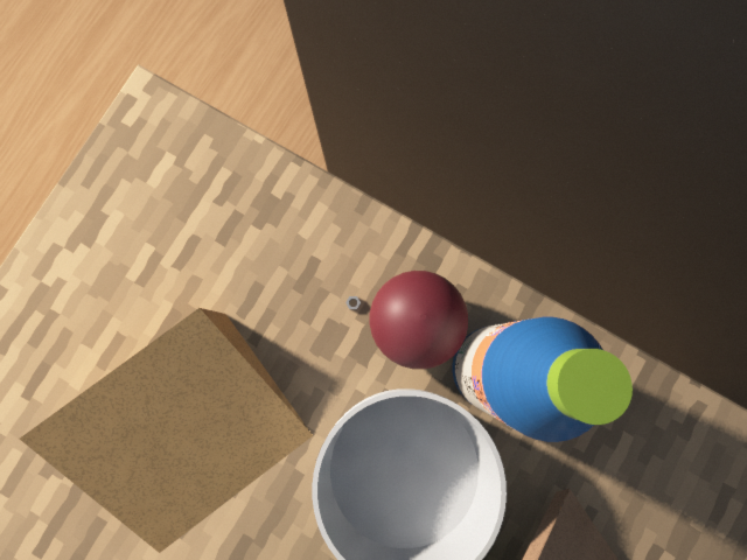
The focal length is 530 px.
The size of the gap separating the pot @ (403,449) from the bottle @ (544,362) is 0.007 m.
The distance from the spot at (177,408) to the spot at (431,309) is 0.178 m.
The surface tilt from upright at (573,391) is 90 degrees.
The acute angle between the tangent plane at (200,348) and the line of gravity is 62 degrees.
